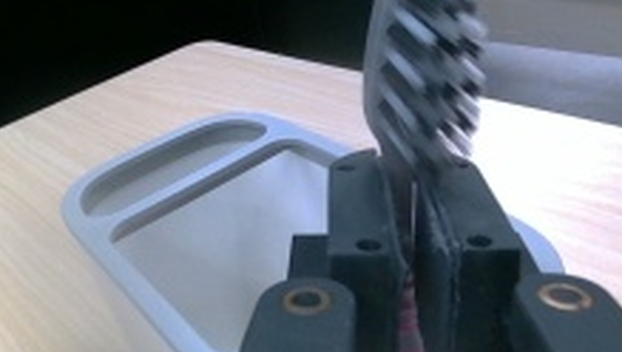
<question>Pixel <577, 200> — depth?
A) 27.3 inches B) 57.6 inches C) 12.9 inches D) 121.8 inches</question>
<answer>C</answer>
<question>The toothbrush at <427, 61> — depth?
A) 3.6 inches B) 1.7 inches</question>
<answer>A</answer>
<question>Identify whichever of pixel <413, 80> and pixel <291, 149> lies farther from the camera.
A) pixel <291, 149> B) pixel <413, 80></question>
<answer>A</answer>
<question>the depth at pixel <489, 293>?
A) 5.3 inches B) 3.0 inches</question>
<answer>B</answer>
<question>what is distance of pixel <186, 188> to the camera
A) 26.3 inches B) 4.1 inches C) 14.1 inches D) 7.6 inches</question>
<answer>D</answer>
